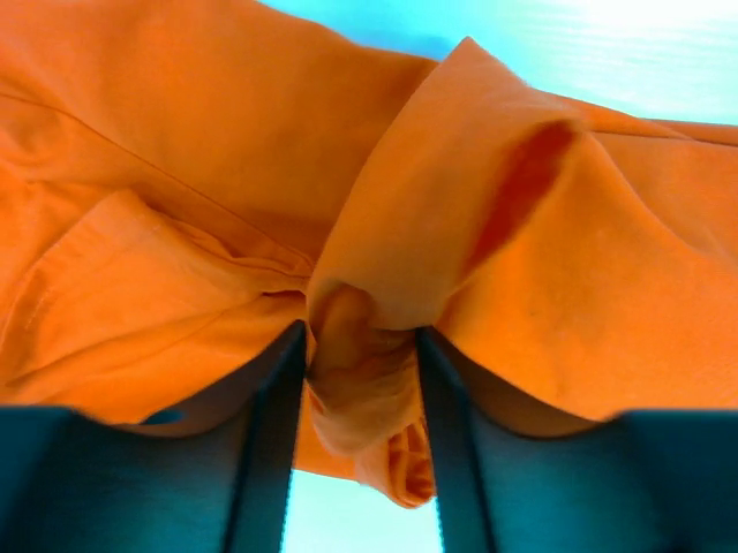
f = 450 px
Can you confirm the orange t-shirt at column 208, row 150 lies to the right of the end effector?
nope
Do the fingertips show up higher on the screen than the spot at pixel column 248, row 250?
nope
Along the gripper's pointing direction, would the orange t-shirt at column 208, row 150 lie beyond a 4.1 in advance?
nope
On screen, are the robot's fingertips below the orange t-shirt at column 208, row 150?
yep
